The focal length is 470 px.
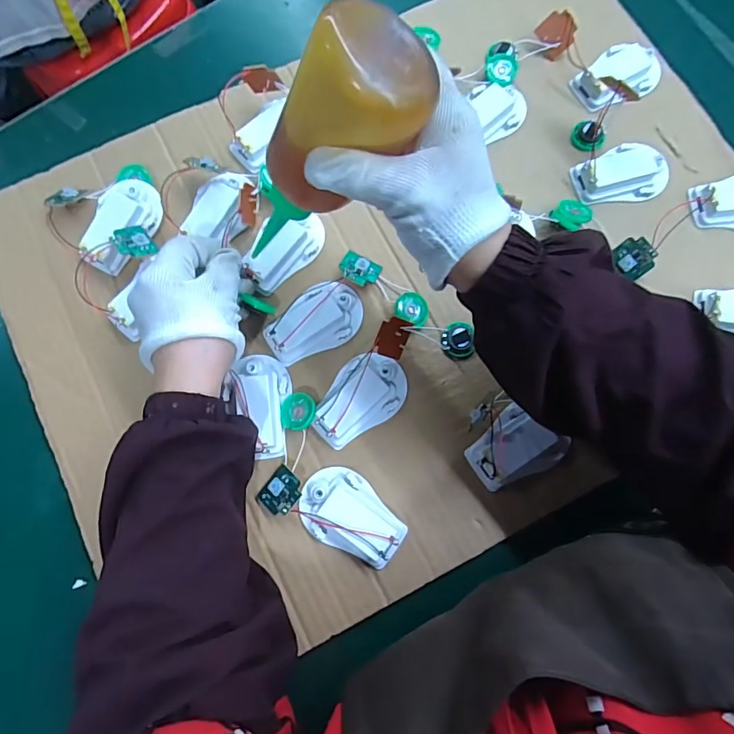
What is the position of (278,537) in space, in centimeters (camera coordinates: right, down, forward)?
(-6.5, 12.6, 34.7)

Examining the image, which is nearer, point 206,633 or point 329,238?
point 206,633

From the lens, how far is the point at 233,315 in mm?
322

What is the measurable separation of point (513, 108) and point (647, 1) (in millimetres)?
200

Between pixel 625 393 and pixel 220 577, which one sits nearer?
pixel 625 393

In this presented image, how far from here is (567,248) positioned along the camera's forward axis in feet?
0.78

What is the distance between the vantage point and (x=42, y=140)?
426 mm

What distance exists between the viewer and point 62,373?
1.228 feet

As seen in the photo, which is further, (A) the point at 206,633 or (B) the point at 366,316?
(B) the point at 366,316

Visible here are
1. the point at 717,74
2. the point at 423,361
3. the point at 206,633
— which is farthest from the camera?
the point at 717,74

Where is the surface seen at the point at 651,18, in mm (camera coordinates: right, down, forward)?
(279, -341, 458)

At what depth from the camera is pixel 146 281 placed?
30.5 cm

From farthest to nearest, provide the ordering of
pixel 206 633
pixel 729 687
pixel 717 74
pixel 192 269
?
pixel 717 74, pixel 192 269, pixel 206 633, pixel 729 687

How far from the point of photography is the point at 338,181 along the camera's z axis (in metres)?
0.24

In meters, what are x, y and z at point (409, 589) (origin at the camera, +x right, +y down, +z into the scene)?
(0.031, 0.161, 0.339)

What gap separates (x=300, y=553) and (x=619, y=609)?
212 millimetres

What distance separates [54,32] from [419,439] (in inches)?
31.16

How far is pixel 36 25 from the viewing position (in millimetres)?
662

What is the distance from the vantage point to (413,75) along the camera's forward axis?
215mm

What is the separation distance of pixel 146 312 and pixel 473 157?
22.0 cm

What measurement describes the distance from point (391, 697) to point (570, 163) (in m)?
0.42

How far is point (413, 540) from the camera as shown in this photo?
1.134 feet

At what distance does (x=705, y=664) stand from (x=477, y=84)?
1.425 feet
